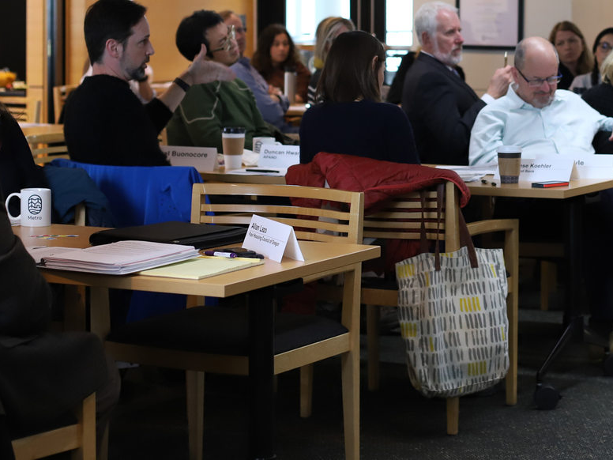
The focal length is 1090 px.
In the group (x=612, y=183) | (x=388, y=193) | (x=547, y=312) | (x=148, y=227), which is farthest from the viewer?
(x=547, y=312)

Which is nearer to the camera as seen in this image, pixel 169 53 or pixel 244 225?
pixel 244 225

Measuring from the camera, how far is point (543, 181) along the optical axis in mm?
3351

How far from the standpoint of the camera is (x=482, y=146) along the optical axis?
3954mm

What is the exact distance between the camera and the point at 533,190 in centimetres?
321

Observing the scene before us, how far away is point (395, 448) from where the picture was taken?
9.86 ft

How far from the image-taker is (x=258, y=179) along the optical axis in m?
3.80

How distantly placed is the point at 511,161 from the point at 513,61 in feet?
2.93

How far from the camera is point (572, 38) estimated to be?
745 centimetres

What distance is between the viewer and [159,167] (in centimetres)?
323

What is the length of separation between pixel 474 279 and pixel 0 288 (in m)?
1.60

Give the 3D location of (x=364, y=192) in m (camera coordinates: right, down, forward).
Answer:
(0.15, -0.10, 2.90)

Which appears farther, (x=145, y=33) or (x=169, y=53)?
(x=169, y=53)

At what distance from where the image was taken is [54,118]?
8.27 m

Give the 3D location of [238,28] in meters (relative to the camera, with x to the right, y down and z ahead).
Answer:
(-0.43, -1.27, 6.90)

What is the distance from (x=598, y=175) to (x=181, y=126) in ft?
6.88

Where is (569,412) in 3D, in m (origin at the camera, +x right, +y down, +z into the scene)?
(0.81, 0.56, 3.33)

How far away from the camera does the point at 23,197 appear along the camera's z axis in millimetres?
2667

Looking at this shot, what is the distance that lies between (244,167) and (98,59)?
29.3 inches

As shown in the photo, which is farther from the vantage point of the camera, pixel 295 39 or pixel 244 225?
pixel 295 39

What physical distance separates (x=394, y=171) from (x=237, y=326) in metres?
0.74

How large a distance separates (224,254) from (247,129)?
3053 millimetres

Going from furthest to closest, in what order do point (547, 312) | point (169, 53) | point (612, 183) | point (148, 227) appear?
point (169, 53), point (547, 312), point (612, 183), point (148, 227)
